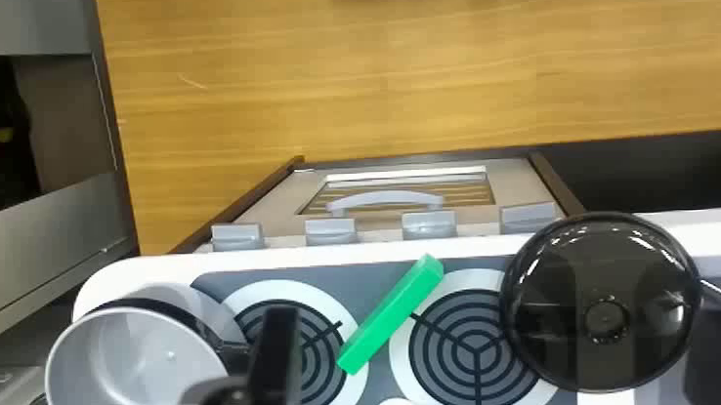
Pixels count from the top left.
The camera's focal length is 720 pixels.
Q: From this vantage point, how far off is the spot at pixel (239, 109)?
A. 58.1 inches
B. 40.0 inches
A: B.
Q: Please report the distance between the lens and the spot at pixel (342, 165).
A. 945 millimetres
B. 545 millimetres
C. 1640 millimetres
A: A.
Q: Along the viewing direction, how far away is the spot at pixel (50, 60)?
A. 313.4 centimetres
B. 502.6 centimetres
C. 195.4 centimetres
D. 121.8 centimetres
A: D.
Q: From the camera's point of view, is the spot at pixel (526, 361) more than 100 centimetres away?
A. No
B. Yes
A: A.
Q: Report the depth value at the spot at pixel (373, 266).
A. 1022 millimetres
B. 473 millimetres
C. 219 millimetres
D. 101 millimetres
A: B.
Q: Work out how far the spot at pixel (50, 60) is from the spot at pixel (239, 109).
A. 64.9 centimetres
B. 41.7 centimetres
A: B.
